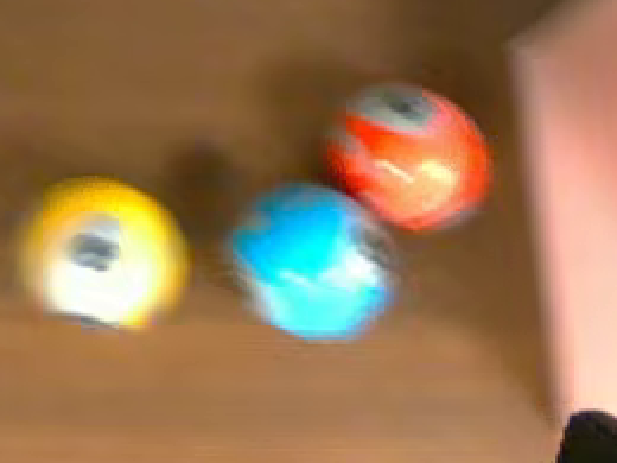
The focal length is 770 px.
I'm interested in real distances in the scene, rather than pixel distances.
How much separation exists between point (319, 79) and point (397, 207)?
0.086 meters

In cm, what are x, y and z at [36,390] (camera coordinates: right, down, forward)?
(-11.5, 6.7, 31.8)

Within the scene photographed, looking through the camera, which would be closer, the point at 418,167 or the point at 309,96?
the point at 418,167

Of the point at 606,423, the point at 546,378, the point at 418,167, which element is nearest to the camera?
the point at 606,423

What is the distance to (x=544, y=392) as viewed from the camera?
36.5 centimetres

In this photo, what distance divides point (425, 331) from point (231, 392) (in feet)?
0.301

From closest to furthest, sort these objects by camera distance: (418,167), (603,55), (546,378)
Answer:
(418,167) → (603,55) → (546,378)

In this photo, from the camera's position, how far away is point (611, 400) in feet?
1.112

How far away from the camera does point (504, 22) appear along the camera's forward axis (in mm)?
400

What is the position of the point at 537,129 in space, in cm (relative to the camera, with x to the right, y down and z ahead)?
(10.9, -5.0, 39.1)

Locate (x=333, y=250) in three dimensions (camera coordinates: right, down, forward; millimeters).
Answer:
(8, 7, 299)

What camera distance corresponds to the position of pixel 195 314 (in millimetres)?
339

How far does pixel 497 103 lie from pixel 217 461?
215 millimetres

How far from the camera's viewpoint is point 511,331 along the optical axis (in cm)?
36.7

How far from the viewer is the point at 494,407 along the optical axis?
359 millimetres

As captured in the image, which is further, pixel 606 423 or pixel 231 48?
pixel 231 48

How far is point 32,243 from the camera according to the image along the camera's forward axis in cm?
32.2

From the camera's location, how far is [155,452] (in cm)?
32.4

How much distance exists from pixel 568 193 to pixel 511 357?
0.257 feet

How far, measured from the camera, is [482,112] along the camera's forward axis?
387 millimetres

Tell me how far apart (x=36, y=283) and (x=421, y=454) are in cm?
18.2

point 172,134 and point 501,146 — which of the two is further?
point 501,146

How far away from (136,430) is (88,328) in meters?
0.047
